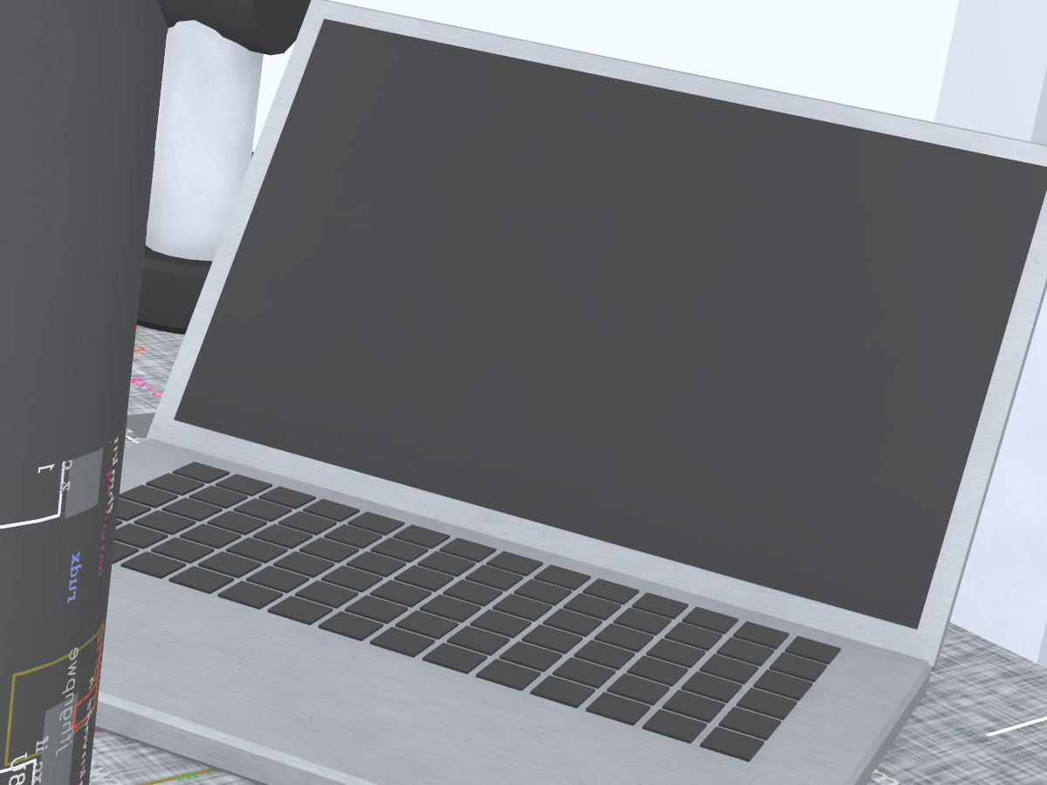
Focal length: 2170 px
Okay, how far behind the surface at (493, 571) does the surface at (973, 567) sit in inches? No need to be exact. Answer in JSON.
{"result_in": 75}
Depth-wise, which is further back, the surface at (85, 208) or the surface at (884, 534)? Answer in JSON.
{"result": "surface at (884, 534)"}
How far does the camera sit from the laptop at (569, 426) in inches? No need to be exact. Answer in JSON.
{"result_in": 33}
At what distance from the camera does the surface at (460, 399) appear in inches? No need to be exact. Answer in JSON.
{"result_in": 33}
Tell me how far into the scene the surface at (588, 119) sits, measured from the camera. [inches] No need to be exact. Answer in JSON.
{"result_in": 34}
